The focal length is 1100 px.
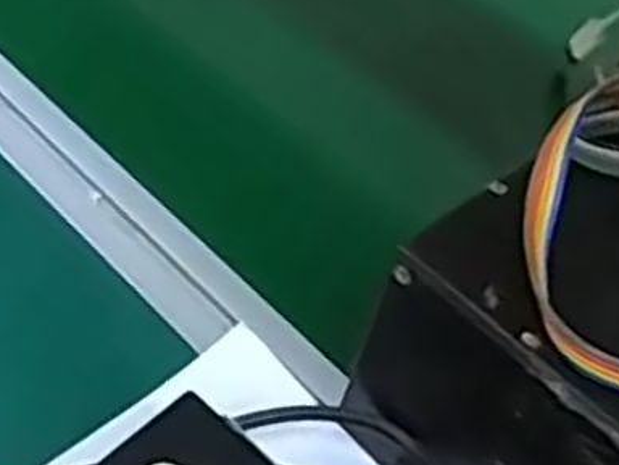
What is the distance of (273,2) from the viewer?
1320 mm

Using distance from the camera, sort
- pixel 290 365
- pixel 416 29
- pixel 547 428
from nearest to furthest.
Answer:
pixel 547 428 < pixel 290 365 < pixel 416 29

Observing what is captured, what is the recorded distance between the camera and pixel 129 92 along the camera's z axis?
4.445 ft

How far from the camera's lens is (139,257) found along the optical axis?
0.495 metres

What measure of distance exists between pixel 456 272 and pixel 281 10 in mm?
1006

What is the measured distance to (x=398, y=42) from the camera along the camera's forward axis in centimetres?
127.7

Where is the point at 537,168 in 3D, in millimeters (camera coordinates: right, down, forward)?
(74, -21, 374)

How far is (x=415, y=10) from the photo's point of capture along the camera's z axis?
4.159ft

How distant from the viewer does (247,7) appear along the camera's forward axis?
132.9cm

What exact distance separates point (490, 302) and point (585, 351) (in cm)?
3.1

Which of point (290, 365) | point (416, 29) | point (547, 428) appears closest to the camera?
point (547, 428)

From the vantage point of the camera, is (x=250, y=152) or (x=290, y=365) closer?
(x=290, y=365)

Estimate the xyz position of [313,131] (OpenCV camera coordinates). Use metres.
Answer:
(0.004, -0.120, 1.312)

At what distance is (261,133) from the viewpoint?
1329 millimetres

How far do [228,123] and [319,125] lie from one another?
11.5 centimetres

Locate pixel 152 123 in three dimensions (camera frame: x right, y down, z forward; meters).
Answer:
(-0.195, -0.135, 1.354)

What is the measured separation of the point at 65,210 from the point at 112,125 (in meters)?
0.867

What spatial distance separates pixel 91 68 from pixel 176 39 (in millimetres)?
117

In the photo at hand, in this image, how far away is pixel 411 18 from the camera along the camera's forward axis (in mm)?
1269

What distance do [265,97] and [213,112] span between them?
67 mm

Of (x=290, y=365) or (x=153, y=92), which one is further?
(x=153, y=92)

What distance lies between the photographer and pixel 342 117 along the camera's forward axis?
1308 mm
